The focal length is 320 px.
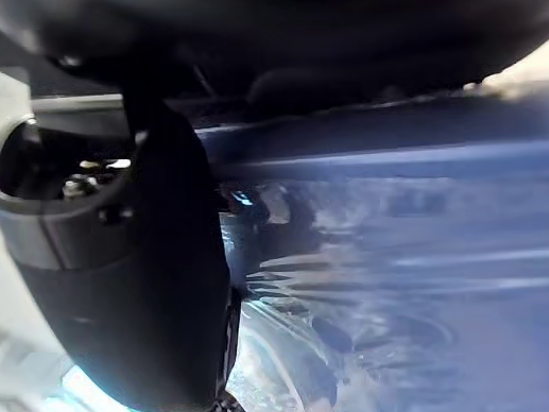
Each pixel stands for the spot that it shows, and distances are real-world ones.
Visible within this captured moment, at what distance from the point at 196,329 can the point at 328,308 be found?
49 millimetres

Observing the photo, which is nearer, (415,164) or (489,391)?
(415,164)

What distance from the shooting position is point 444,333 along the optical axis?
0.105 meters

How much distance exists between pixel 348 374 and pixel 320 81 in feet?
0.386

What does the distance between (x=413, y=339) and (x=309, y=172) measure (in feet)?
0.237

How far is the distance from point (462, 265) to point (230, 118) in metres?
0.071

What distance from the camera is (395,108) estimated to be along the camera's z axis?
7.7cm

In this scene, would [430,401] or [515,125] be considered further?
[430,401]

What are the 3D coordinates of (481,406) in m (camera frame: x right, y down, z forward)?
(0.081, 0.079, 0.128)

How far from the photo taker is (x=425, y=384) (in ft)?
0.413

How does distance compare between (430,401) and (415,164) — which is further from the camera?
(430,401)

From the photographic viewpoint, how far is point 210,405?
0.303 feet

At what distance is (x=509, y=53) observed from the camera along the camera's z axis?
0.060 meters

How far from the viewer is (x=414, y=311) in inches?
3.93

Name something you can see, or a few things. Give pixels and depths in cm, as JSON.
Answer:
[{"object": "wrapped cover", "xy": [431, 264], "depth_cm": 8.6}]

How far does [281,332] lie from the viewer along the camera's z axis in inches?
4.81

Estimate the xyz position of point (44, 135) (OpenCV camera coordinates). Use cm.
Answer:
(-4.1, -1.3, 5.6)

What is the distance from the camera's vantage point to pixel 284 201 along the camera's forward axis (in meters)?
0.084
